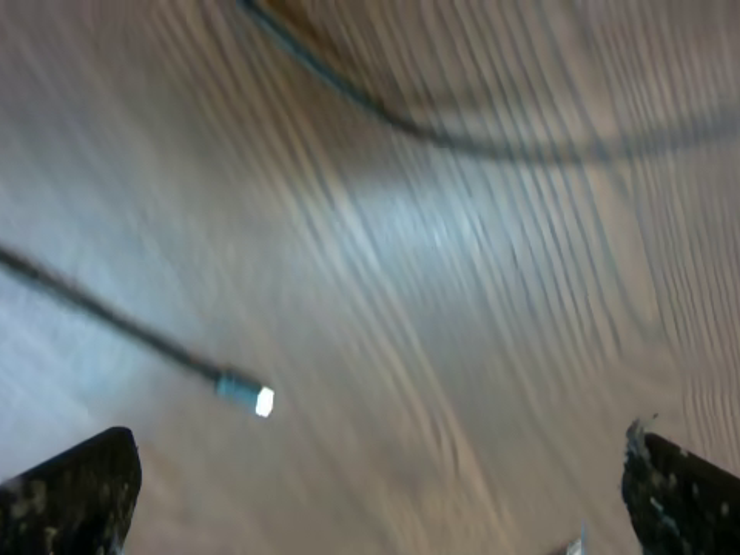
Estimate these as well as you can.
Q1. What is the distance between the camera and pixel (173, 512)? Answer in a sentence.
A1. From where the picture was taken, pixel (173, 512) is about 28.8 centimeters away.

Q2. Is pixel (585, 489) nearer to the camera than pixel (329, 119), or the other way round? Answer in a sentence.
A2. Depth-wise, of pixel (329, 119) and pixel (585, 489), the nearer is pixel (329, 119).

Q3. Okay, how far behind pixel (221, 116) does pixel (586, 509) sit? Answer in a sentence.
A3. Measured from the camera, pixel (586, 509) sits behind pixel (221, 116) by 10.7 centimeters.

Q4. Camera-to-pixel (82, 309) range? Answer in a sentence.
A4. The depth of pixel (82, 309) is 23.7 centimeters.

